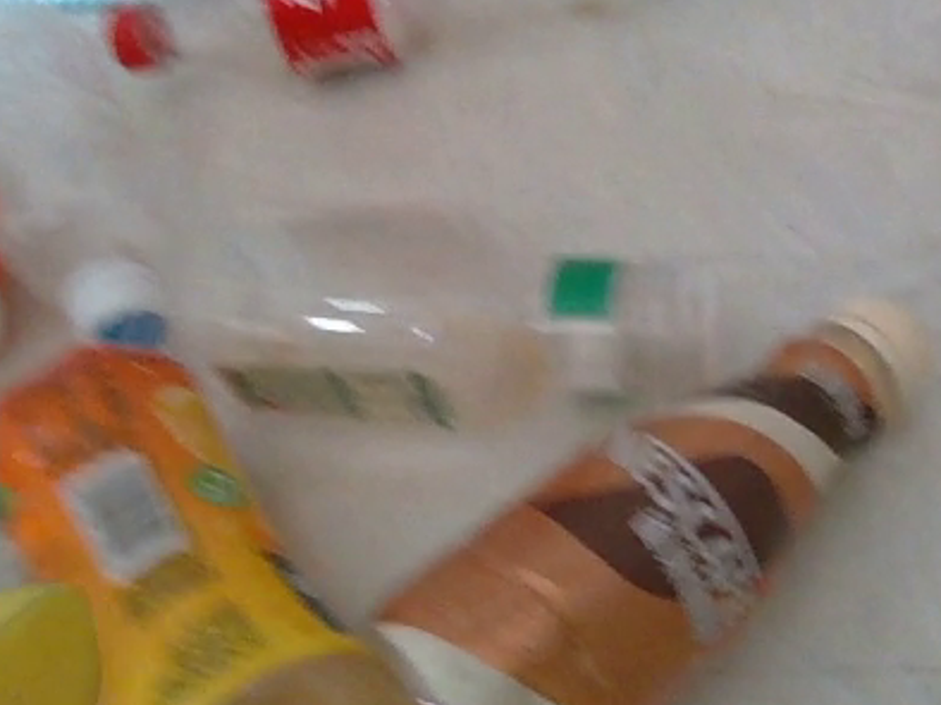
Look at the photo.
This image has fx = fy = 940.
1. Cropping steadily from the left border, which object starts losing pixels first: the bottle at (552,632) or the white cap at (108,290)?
the white cap
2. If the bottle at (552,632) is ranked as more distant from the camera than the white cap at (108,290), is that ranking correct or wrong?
wrong
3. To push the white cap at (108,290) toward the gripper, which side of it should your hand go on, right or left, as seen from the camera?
left
